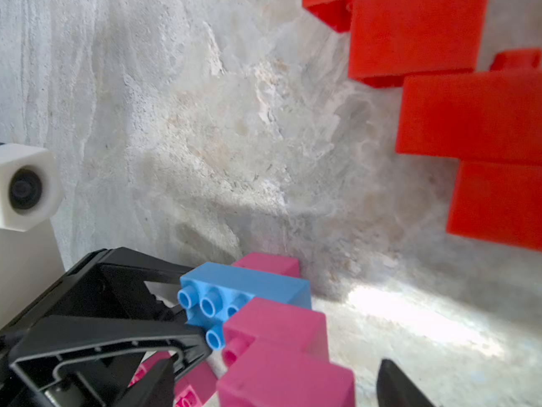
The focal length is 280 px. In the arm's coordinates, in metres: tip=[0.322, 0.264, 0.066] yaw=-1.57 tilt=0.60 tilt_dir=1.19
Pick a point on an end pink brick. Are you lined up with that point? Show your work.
End pink brick: pixel (287, 397)
Where the gripper would land if lowered straight down: (282, 375)
Gap right in the picture ≈ 0.012 m
Gap up in the picture ≈ 0.012 m, ignoring height (the point only appears below the landing spot because of the viewpoint)
Picture right, in the arm's axes = (cos(yaw), sin(yaw)) = (cos(-1.57), sin(-1.57)) = (0.001, -1.000)
Picture up, in the arm's axes = (-sin(yaw), cos(yaw)) = (1.000, 0.001)
Move = gap right * picture right + gap up * picture up = 0.012 * (0.001, -1.000) + 0.012 * (1.000, 0.001) = (0.012, -0.012) m
Goal = tip + move = (0.322, 0.264) + (0.012, -0.012) = (0.334, 0.252) m
Distance to move = sqrt(0.012^2 + (-0.012)^2) = 0.017 m
Lined up (within 0.02 m)? 0.017 < 0.02, so yes
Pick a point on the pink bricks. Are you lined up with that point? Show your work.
Pink bricks: pixel (277, 332)
Where the gripper would land if lowered straight down: (282, 375)
Gap right in the picture ≈ -0.003 m
Gap up in the picture ≈ 0.013 m
Picture right, in the arm's axes = (cos(yaw), sin(yaw)) = (cos(-1.57), sin(-1.57)) = (0.001, -1.000)
Picture up, in the arm's axes = (-sin(yaw), cos(yaw)) = (1.000, 0.001)
Move = gap right * picture right + gap up * picture up = -0.003 * (0.001, -1.000) + 0.013 * (1.000, 0.001) = (0.013, 0.003) m
Goal = tip + move = (0.322, 0.264) + (0.013, 0.003) = (0.335, 0.267) m
Distance to move = sqrt(0.013^2 + 0.003^2) = 0.013 m
Lined up (within 0.02 m)? 0.013 < 0.02, so yes
